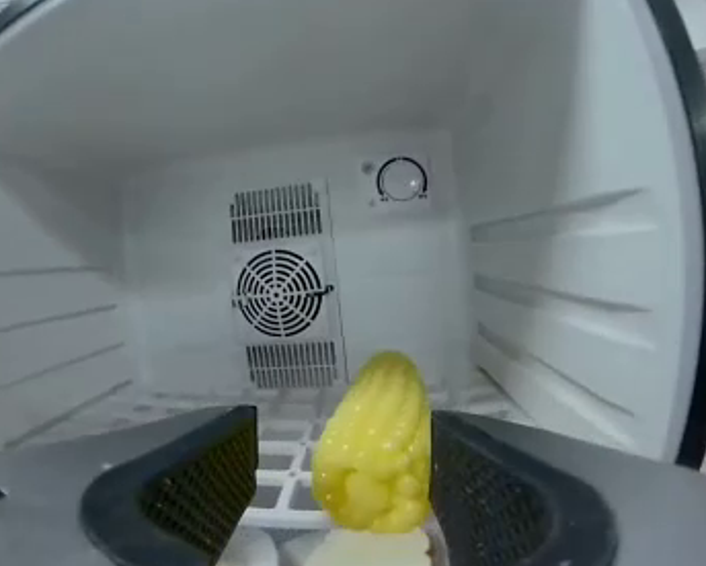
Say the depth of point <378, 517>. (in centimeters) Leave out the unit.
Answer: 9.6
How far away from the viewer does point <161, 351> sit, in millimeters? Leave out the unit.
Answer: 296
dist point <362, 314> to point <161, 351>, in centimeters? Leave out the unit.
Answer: 21.8
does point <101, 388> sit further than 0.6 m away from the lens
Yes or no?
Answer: no
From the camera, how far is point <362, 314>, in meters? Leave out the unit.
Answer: 0.283
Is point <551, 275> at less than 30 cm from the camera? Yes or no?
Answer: yes
